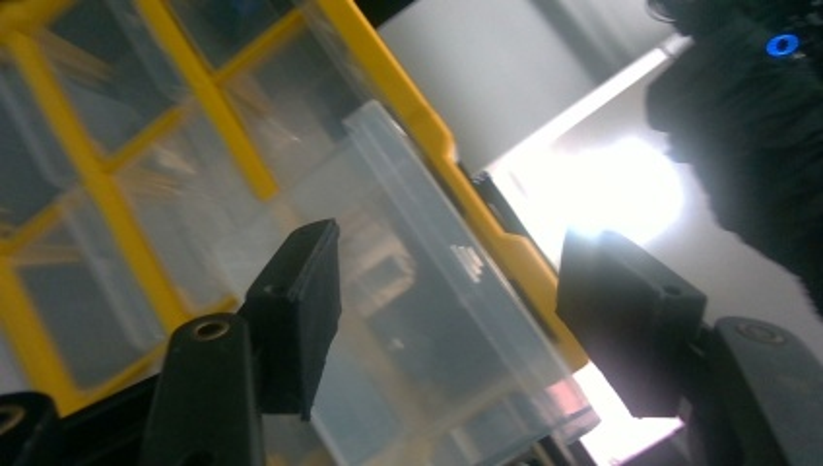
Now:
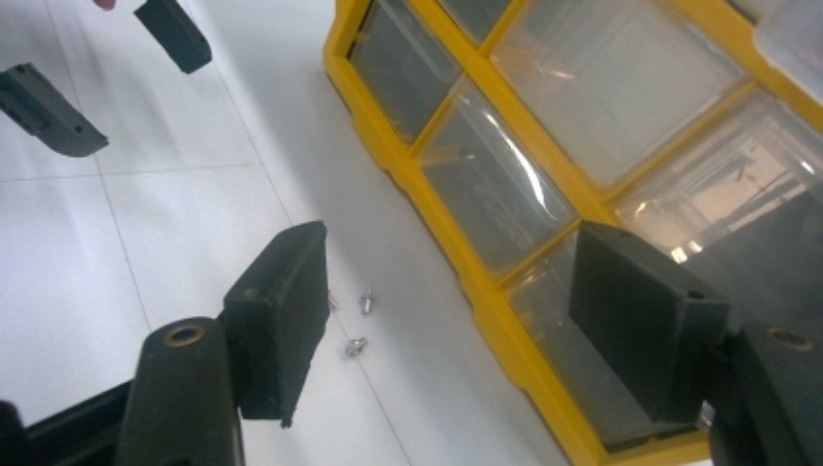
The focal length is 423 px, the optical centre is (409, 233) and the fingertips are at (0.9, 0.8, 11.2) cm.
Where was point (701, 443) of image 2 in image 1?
out of view
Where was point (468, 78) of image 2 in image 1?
[88, 195]
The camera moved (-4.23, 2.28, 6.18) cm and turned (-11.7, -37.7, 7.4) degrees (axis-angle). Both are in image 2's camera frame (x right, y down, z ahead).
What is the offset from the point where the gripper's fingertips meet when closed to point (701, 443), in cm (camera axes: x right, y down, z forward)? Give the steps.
Same point in image 1: out of view, so can't triangulate
Depth: about 20.0 cm
Right of the camera: about 14.0 cm
Down from the camera: about 10.1 cm
From the fingertips = (right, down, depth) - fingertips = (14.0, 10.1, 20.0) - (0.9, 0.8, 11.2) = (13.1, 9.3, 8.8) cm
Would the fingertips close on that exact spot? no
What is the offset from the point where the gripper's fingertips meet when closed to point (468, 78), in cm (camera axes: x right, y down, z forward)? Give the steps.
Same point in image 1: (88, 195)
Lens distortion: small
Without the rotation = (88, 195) rotated by (11.7, 37.7, -7.4) degrees = (403, 138)
Shift in x = 403 - 468 = -65 px
Pixels from centre = 403 - 409 = -6 px
Depth = (focal length * move right - pixels from centre * move ahead) / shift = (423 * (-4.23) - (-6) * 6.18) / (-65) = (-1789.29 - (-37.08)) / (-65) = -1752.21 / (-65) = 27.0 cm
Right of the camera = (x - centre x) * depth / focal length = (468 - 409) * 27.0 / 423 = 3.8 cm
Down from the camera = (y - centre y) * depth / focal length = (78 - 233) * 27.0 / 423 = -9.9 cm
From the fingertips = (right, down, depth) - fingertips = (3.8, -9.9, 27.0) - (0.9, 0.8, 11.2) = (2.9, -10.7, 15.8) cm
Would the fingertips close on that exact spot? no
